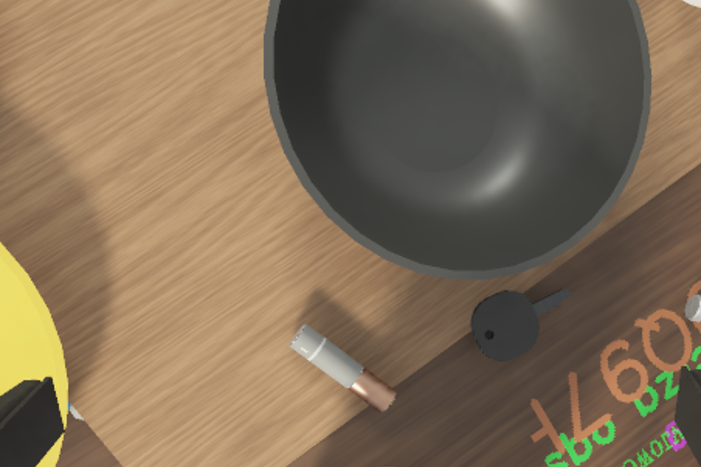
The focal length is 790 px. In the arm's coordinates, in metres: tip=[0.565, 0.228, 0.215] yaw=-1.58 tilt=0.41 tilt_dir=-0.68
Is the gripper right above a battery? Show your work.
Battery: pixel (343, 368)
Spot straight below the gripper: (278, 318)
Error right in the picture ≈ 0.022 m
Error up in the picture ≈ -0.018 m
Picture right, in the arm's axes = (cos(yaw), sin(yaw)) = (cos(-1.58), sin(-1.58)) = (-0.009, -1.000)
Picture up, in the arm's axes = (-sin(yaw), cos(yaw)) = (1.000, -0.009)
Move = error right × picture right + error up × picture up = 0.022 × (-0.009, -1.000) + (-0.018) × (1.000, -0.009) = (-0.018, -0.022) m
New position = tip + move = (0.565, 0.228) + (-0.018, -0.022) = (0.547, 0.206) m
Distance to move = √((-0.018)² + (-0.022)²) = 0.028 m
Lined up (within 0.02 m)? 0.028 ≥ 0.02, so no
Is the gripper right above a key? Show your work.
Key: pixel (511, 323)
Spot straight below the gripper: (278, 318)
Error right in the picture ≈ 0.092 m
Error up in the picture ≈ -0.004 m
Picture right, in the arm's axes = (cos(yaw), sin(yaw)) = (cos(-1.58), sin(-1.58)) = (-0.009, -1.000)
Picture up, in the arm's axes = (-sin(yaw), cos(yaw)) = (1.000, -0.009)
Move = error right × picture right + error up × picture up = 0.092 × (-0.009, -1.000) + (-0.004) × (1.000, -0.009) = (-0.005, -0.092) m
New position = tip + move = (0.565, 0.228) + (-0.005, -0.092) = (0.560, 0.136) m
Distance to move = √((-0.005)² + (-0.092)²) = 0.092 m
Lined up (within 0.02 m)? 0.092 ≥ 0.02, so no
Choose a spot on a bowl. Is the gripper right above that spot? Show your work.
Bowl: pixel (459, 110)
Spot straight below the gripper: (278, 318)
Error right in the picture ≈ 0.070 m
Error up in the picture ≈ 0.079 m
Picture right, in the arm's axes = (cos(yaw), sin(yaw)) = (cos(-1.58), sin(-1.58)) = (-0.009, -1.000)
Picture up, in the arm's axes = (-sin(yaw), cos(yaw)) = (1.000, -0.009)
Move = error right × picture right + error up × picture up = 0.070 × (-0.009, -1.000) + 0.079 × (1.000, -0.009) = (0.078, -0.071) m
New position = tip + move = (0.565, 0.228) + (0.078, -0.071) = (0.643, 0.157) m
Distance to move = √(0.078² + (-0.071)²) = 0.105 m
Lined up (within 0.02 m)? 0.105 ≥ 0.02, so no
